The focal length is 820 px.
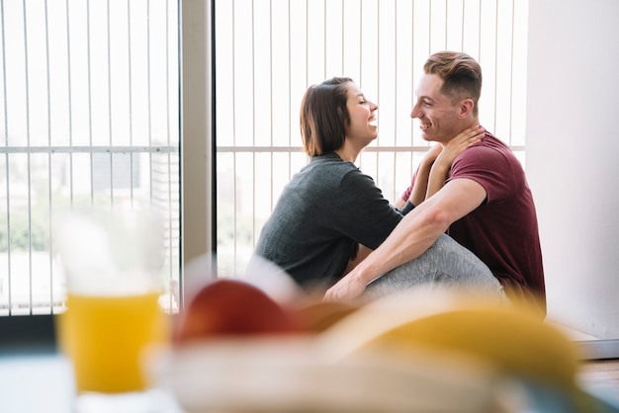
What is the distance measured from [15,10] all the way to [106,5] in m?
0.35

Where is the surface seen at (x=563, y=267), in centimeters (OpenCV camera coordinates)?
(94, 23, 305)

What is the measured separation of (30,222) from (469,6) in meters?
2.34

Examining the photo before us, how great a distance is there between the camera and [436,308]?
0.35 meters

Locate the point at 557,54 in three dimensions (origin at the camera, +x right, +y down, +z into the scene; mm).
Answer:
(928, -568, 3072)

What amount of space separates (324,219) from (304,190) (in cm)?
10

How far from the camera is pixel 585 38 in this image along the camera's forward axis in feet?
9.46

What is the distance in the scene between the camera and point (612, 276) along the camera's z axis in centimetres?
279

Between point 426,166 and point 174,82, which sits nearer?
point 426,166

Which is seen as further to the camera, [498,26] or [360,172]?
[498,26]

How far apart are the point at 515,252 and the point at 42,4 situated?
208 centimetres

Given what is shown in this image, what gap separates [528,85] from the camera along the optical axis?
329cm

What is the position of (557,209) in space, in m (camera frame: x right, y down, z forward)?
(0.93, 0.01, 3.07)

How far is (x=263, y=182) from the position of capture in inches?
153

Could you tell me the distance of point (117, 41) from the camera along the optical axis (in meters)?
3.27

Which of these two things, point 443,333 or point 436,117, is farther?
point 436,117

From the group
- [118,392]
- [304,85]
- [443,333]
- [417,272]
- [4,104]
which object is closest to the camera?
[443,333]

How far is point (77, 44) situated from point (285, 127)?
3.55ft

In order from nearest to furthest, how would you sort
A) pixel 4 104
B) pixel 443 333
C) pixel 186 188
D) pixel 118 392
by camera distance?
pixel 443 333 < pixel 118 392 < pixel 186 188 < pixel 4 104

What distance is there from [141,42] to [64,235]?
2.85 m

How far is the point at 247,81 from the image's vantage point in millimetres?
3834

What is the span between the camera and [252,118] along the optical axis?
385cm

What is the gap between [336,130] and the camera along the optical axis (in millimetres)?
2406
